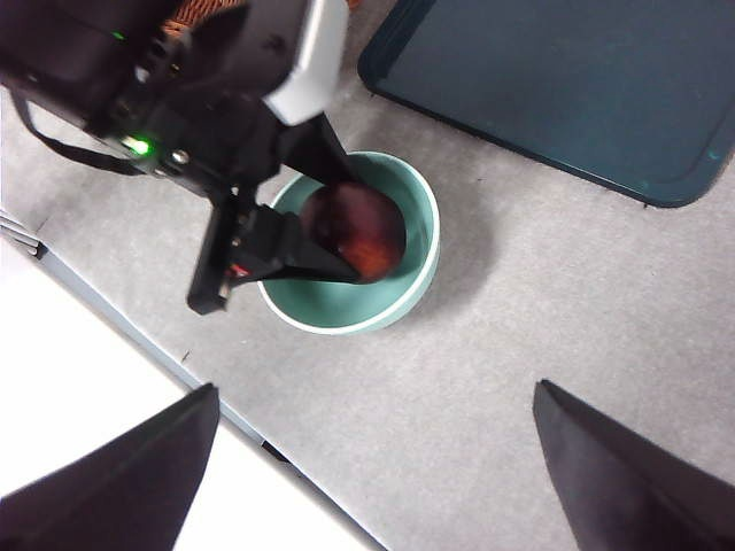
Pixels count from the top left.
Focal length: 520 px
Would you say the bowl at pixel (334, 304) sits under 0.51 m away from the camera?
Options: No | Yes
Yes

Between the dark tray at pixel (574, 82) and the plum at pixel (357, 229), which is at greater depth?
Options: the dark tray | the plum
the dark tray

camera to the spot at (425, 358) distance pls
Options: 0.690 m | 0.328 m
0.328 m

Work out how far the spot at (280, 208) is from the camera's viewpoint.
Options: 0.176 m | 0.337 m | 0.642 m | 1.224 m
0.337 m

